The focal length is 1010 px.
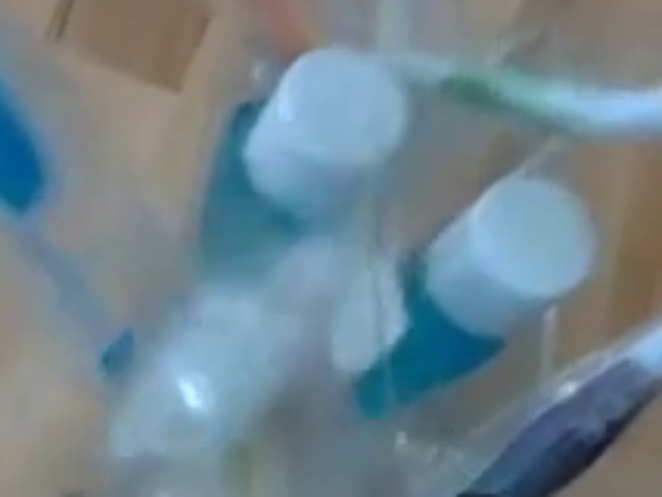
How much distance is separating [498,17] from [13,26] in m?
0.15

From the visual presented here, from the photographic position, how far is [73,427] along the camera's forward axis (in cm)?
23.2

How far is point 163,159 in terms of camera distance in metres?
0.27

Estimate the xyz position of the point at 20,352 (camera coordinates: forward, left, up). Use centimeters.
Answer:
(23.4, 7.5, -2.5)

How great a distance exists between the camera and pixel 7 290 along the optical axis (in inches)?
9.42

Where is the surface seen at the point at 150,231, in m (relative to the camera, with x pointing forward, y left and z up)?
(0.259, 0.047, 0.004)

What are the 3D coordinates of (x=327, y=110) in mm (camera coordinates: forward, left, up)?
(173, 1, 23)

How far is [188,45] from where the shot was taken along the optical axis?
28.5 cm

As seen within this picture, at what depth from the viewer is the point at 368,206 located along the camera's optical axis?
0.593 feet

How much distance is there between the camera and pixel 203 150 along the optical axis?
27.4 cm

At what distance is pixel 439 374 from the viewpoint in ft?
0.64

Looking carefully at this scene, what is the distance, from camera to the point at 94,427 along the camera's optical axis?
9.16 inches

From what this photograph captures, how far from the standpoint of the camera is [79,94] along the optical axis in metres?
0.27
